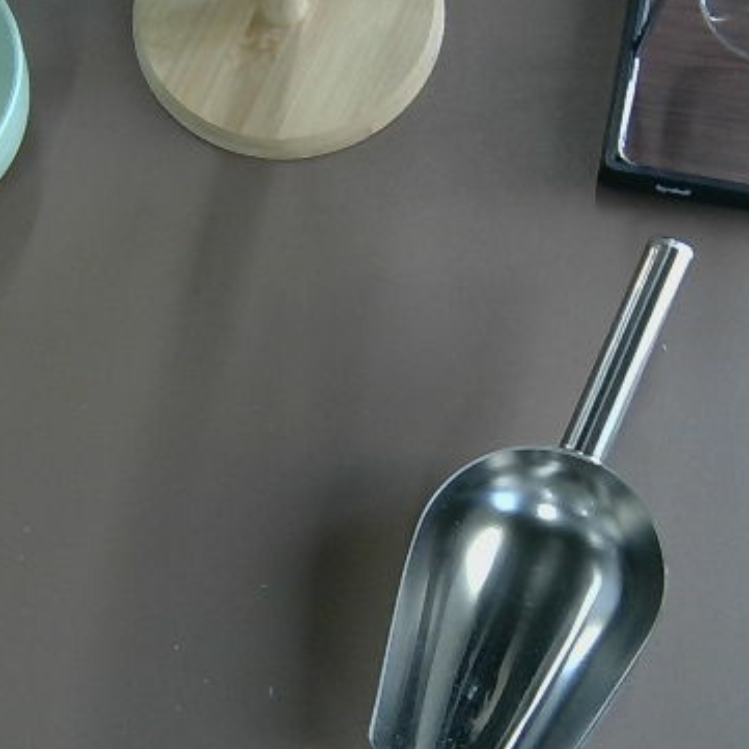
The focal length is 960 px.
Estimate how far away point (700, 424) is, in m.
0.414
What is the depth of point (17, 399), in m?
0.425
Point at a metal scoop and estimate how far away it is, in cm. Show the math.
Location: (532, 581)
Opposite edges: (457, 473), (663, 567)
Apparent size = √((663 - 457)² + (567 - 473)²) = 226 px
Physical size ≈ 8.4 cm
Depth = focal length × physical size / apparent size = 960 × 8.4 / 226 = 35.7 cm
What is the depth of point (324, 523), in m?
0.408
